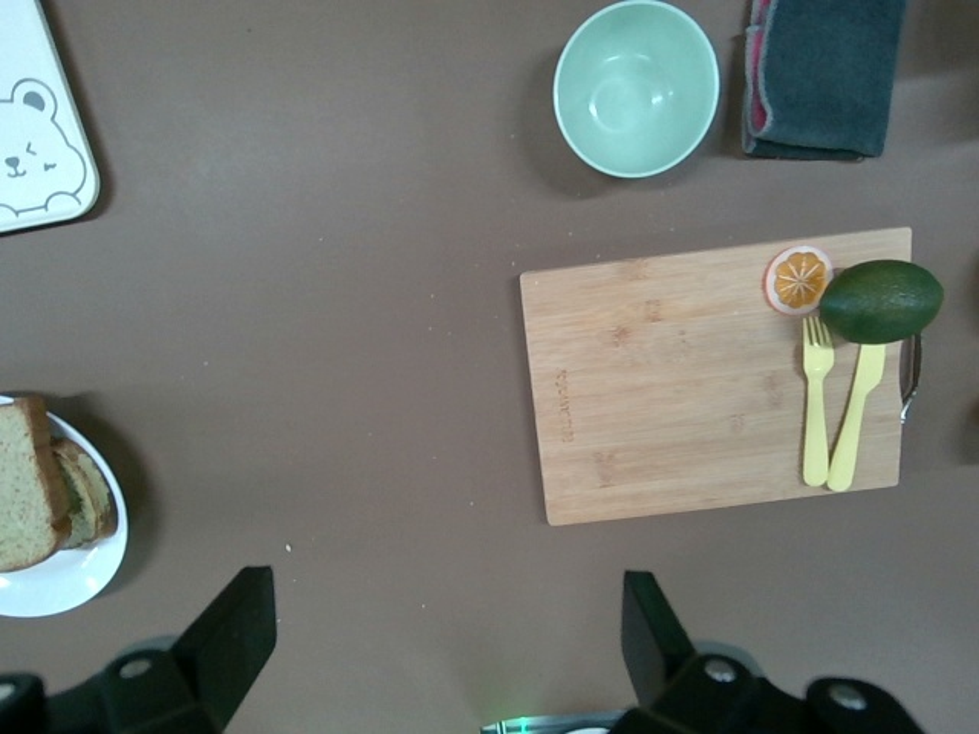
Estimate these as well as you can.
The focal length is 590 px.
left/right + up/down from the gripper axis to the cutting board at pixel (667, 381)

Right by 0.168 m, then up by 0.008 m

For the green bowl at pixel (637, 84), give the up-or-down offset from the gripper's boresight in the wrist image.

Up by 0.247 m

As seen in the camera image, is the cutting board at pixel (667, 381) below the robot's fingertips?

No

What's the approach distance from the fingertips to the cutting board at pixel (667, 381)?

~0.359 m

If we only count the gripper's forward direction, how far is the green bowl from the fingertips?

~0.327 m

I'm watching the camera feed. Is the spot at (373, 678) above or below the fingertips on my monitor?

Below

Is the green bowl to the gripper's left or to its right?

Right

